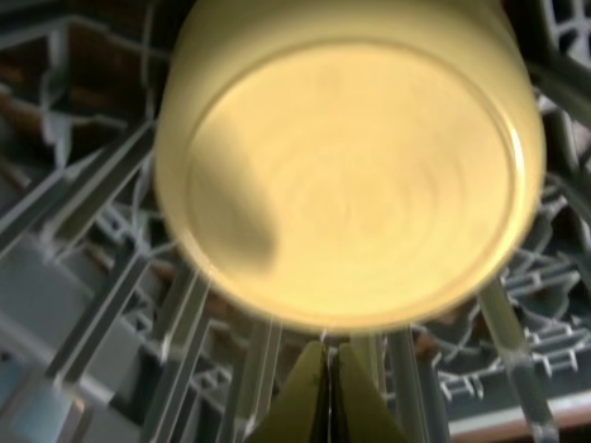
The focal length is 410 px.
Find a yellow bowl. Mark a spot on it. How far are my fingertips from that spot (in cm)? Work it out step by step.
Where the fingertips would meet: pixel (322, 364), depth ~ 9.5 cm
Yellow bowl: pixel (349, 152), depth ~ 9.4 cm
Forward = object depth - fingertip depth = 9.4 - 9.5 = -0.1 cm
Right of the fingertips ~ 0.6 cm
Down from the fingertips ~ -4.9 cm
Distance = sqrt(forward**2 + right**2 + down**2) = sqrt((-0.1)**2 + 0.6**2 + (-4.9)**2) = 4.9 cm
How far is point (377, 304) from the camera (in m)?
0.120
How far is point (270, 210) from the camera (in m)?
0.104
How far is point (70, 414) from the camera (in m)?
0.207
